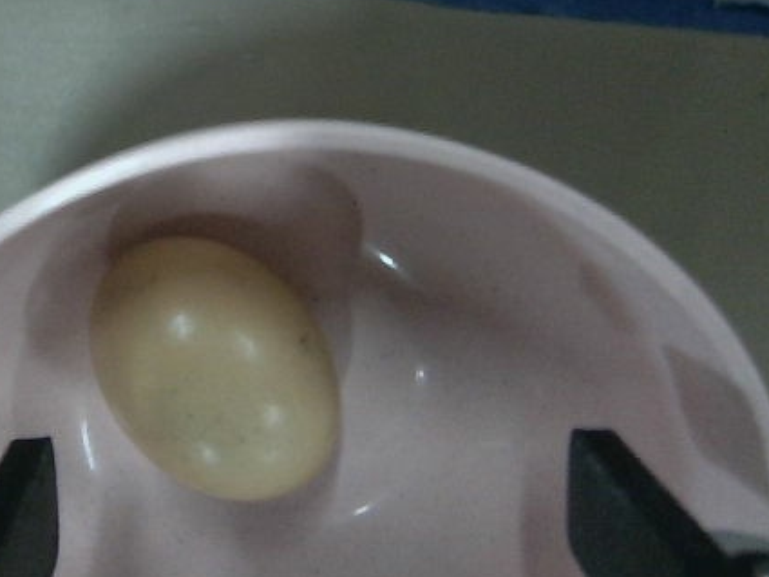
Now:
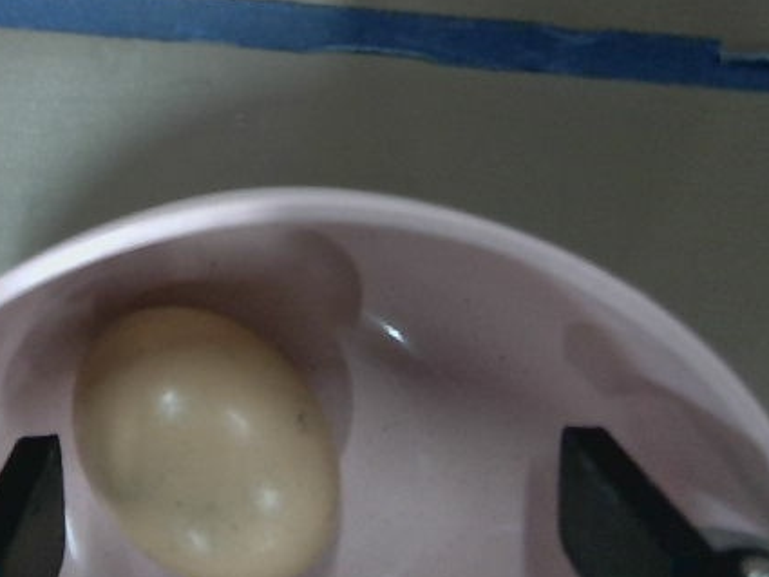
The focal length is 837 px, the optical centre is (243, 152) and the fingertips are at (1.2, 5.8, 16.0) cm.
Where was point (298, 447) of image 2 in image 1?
[301, 367]
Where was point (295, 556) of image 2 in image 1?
[297, 468]
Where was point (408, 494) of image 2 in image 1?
[405, 416]
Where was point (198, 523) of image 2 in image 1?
[207, 435]
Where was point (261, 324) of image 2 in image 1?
[267, 255]
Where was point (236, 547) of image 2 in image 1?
[242, 457]
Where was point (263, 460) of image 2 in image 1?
[268, 379]
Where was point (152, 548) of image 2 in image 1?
[165, 459]
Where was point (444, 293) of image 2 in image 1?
[442, 226]
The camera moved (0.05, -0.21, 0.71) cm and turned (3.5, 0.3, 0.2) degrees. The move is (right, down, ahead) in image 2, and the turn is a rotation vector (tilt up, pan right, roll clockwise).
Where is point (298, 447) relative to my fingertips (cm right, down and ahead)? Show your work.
In image 1: (301, 367)
Lens distortion: small
With the camera's turn undone = (301, 367) rotated by (-3.5, -0.3, -0.2) degrees = (298, 422)
Parallax in y = 422 - 447 = -25 px
Pixels from centre = 422 - 152 = 270 px
Depth = (focal length * move down - pixels from centre * move ahead) / parallax = (837 * (-0.21) - 270 * 0.71) / (-25) = (-175.77 - 191.7) / (-25) = -367.47 / (-25) = 14.7 cm
Right of the camera = (x - centre x) * depth / focal length = (298 - 243) * 14.7 / 837 = 1.0 cm
Down from the camera = (y - centre y) * depth / focal length = (447 - 152) * 14.7 / 837 = 5.2 cm
From the fingertips = (right, down, depth) - fingertips = (1.0, 5.2, 14.7) - (1.2, 5.8, 16.0) = (-0.2, -0.6, -1.3) cm
Between the fingers? yes
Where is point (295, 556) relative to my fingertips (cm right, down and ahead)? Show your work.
In image 1: (297, 468)
Lens distortion: small
With the camera's turn undone = (297, 468) rotated by (-3.5, -0.3, -0.2) degrees = (295, 528)
Parallax in y = 528 - 556 = -28 px
Pixels from centre = 528 - 152 = 376 px
Depth = (focal length * move down - pixels from centre * move ahead) / parallax = (837 * (-0.21) - 376 * 0.71) / (-28) = (-175.77 - 266.96) / (-28) = -442.73 / (-28) = 15.8 cm
Right of the camera = (x - centre x) * depth / focal length = (295 - 243) * 15.8 / 837 = 1.0 cm
Down from the camera = (y - centre y) * depth / focal length = (556 - 152) * 15.8 / 837 = 7.6 cm
From the fingertips = (right, down, depth) - fingertips = (1.0, 7.6, 15.8) - (1.2, 5.8, 16.0) = (-0.2, 1.8, -0.2) cm
Between the fingers? maybe
